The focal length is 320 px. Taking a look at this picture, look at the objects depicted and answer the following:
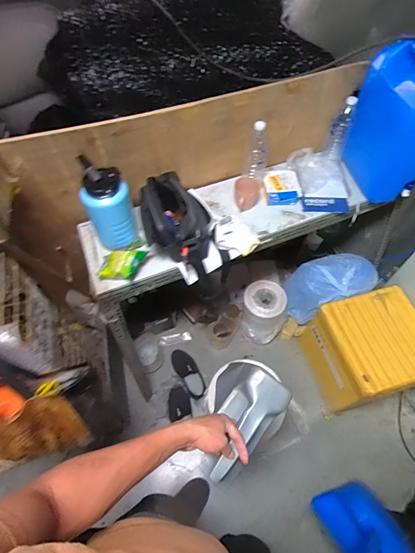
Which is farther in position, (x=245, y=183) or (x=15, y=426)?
(x=245, y=183)

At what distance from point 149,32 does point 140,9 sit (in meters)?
0.149

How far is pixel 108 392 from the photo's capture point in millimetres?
1374

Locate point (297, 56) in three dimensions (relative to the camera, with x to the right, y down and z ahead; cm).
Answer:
(38.9, -94.5, 134.5)

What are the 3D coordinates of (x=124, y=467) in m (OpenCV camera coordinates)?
(-0.129, 0.297, 0.503)

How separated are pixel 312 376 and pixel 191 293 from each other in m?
0.758

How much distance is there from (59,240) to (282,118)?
2.935 ft

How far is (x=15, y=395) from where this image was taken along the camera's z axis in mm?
677

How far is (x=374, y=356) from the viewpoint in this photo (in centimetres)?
126.0

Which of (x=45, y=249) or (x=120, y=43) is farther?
(x=120, y=43)

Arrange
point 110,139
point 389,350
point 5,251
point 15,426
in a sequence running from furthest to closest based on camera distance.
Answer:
point 389,350 > point 110,139 > point 5,251 > point 15,426

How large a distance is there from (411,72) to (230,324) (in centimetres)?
122.1

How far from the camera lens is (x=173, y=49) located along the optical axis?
1.328m

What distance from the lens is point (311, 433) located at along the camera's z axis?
5.068 feet

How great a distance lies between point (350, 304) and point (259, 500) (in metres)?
0.921

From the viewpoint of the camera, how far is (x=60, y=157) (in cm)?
84.1

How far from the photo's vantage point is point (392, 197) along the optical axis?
1139 millimetres

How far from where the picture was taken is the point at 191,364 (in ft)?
5.372

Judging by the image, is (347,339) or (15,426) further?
(347,339)

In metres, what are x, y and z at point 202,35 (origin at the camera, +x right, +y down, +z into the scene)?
(-0.021, -1.028, 1.338)

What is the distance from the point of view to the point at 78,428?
27.00 inches

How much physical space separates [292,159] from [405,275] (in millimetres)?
719

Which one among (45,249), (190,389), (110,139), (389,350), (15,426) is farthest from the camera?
(190,389)
